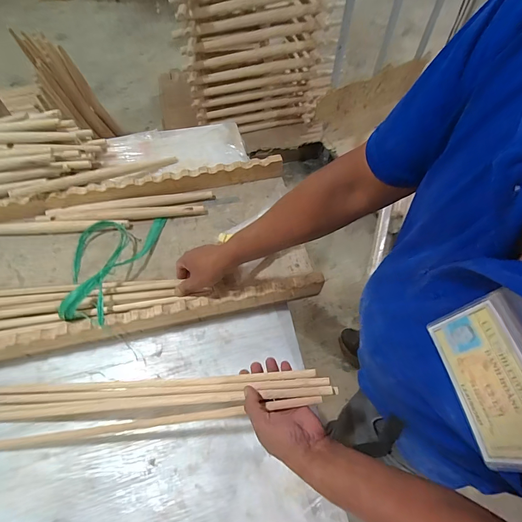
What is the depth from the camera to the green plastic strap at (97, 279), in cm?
67.4
